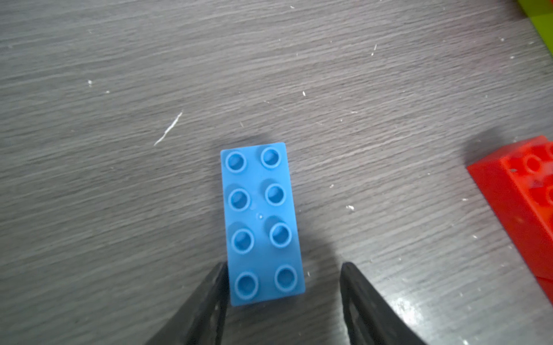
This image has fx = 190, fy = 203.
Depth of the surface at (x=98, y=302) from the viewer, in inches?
3.6 in

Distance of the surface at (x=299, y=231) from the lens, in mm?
104 mm

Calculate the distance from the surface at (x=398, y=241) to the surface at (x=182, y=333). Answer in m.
0.106 m

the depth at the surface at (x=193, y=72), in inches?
4.8 in

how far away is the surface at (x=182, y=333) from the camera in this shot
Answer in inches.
2.2 in

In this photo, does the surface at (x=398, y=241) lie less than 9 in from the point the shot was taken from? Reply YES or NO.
YES

